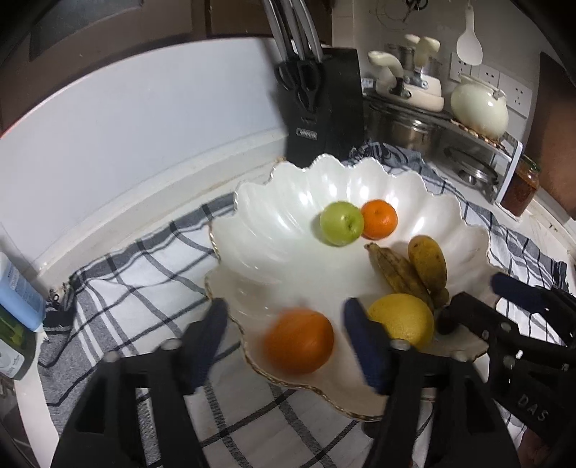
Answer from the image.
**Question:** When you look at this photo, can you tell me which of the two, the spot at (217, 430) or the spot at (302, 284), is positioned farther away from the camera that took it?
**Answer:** spot at (302, 284)

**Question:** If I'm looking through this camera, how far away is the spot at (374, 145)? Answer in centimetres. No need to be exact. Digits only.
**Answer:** 39

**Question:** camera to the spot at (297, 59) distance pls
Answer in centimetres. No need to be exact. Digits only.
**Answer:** 25

